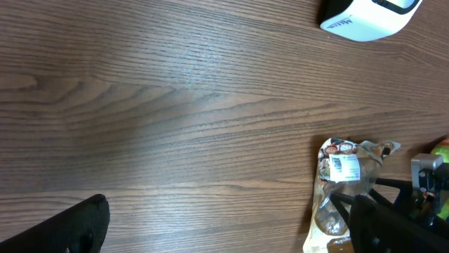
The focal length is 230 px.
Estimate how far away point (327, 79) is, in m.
0.327
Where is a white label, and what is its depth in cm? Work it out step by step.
Position in the image: (344, 162)
Edges: (330, 168), (359, 167)
Size in pixels = √((359 - 330)² + (168 - 167)²) = 29 px
True size ≈ 4.3 cm
Distance = focal length · true size / size in pixels = 230 · 4.3 / 29 = 34.1 cm
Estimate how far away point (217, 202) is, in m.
0.321
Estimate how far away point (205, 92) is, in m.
0.275
